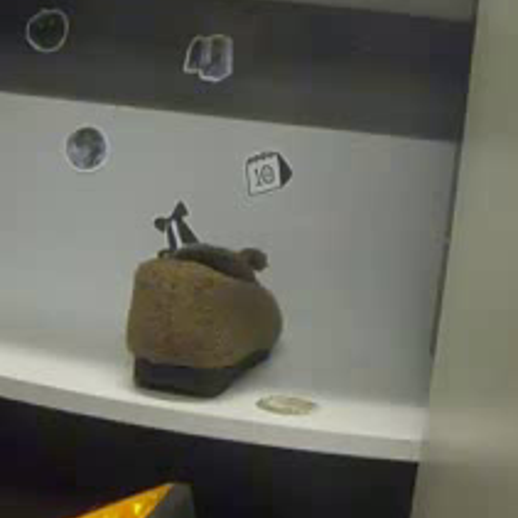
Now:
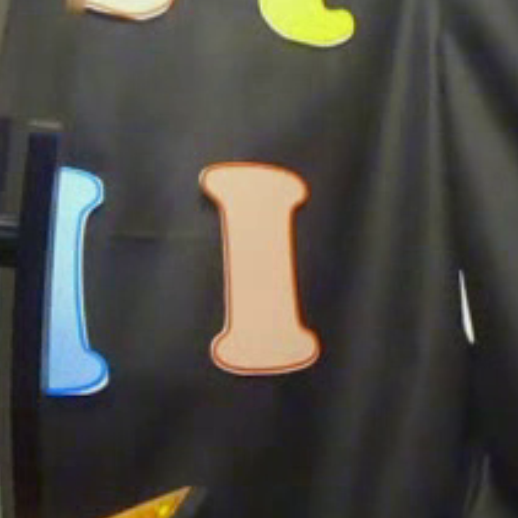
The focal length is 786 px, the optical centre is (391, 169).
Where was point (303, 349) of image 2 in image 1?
out of view
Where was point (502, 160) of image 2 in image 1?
out of view
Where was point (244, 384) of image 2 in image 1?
out of view
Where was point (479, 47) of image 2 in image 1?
out of view
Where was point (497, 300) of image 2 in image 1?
out of view
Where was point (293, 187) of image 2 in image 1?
out of view
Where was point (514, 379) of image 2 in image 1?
out of view
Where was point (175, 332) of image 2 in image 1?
out of view
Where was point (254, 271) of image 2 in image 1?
out of view
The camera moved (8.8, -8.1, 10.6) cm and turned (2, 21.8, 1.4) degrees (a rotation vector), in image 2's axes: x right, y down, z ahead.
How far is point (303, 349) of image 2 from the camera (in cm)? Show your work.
Same point in image 1: out of view, so can't triangulate
Depth ≈ 109.4 cm
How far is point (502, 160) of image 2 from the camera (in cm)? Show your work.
Same point in image 1: out of view, so can't triangulate
Depth ≈ 121.0 cm
